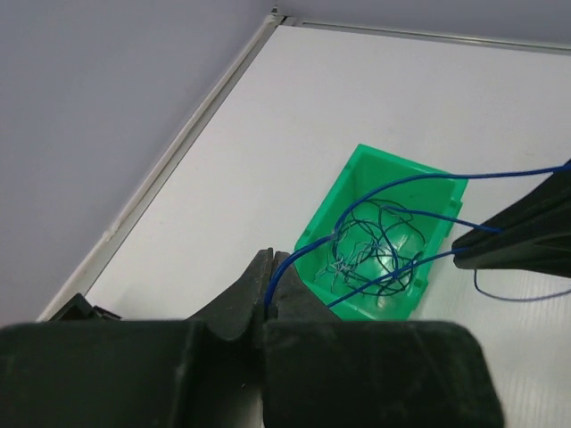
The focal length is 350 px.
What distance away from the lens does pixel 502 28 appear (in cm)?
55.4

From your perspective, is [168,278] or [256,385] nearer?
[256,385]

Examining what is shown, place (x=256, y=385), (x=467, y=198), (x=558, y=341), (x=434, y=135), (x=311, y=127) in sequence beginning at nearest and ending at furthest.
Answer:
1. (x=256, y=385)
2. (x=558, y=341)
3. (x=467, y=198)
4. (x=434, y=135)
5. (x=311, y=127)

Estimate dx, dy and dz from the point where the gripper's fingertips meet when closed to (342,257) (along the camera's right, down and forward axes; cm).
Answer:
(6.8, 2.8, 25.5)

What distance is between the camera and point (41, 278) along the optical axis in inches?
17.25

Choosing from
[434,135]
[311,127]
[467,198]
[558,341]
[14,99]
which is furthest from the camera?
[311,127]

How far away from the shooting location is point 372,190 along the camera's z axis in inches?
15.00

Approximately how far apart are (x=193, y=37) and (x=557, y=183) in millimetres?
547

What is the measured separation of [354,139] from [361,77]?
0.13 m

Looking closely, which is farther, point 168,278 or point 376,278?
point 168,278

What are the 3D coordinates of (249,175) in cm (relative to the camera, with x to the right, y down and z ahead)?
(-5.5, -6.2, 49.6)

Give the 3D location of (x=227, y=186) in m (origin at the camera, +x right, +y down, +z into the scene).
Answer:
(-0.086, -0.045, 0.492)

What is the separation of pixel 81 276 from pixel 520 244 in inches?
20.27

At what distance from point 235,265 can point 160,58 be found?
12.53 inches

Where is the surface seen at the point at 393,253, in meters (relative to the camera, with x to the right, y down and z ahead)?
(0.118, 0.039, 0.389)

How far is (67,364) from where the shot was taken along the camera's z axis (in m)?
0.03

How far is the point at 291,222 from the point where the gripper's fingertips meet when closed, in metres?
0.30

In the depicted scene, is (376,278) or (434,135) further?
(434,135)

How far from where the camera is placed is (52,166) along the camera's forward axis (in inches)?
16.04

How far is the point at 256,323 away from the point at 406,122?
1.570 feet

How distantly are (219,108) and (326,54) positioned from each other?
0.20 meters

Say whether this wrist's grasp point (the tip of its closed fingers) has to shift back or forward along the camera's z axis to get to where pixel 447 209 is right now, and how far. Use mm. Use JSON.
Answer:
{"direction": "forward", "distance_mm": 183}

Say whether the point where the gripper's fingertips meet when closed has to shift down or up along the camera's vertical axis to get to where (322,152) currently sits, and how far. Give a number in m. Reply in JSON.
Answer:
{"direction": "up", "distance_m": 0.111}

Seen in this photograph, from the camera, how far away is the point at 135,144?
1.661ft

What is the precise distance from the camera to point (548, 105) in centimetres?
46.0

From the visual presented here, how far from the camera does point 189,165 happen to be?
0.53 m

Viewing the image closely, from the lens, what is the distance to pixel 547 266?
0.524ft
